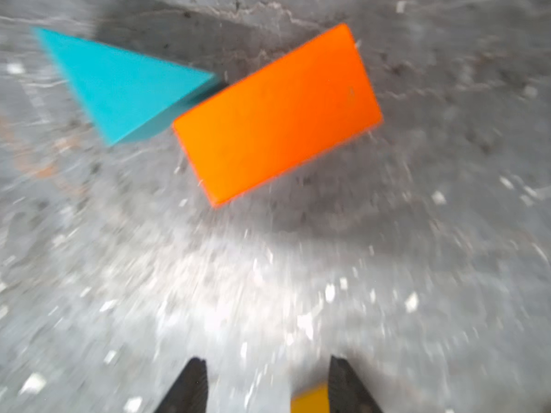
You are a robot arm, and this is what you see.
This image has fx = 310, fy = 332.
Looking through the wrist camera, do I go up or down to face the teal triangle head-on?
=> Up.
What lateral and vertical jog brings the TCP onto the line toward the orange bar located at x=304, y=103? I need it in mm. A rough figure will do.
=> 8 mm right; 69 mm up.
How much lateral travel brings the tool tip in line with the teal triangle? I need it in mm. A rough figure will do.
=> 43 mm left.
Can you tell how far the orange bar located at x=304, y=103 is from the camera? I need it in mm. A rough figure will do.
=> 94 mm.
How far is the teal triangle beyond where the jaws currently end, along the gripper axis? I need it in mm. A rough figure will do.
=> 35 mm.
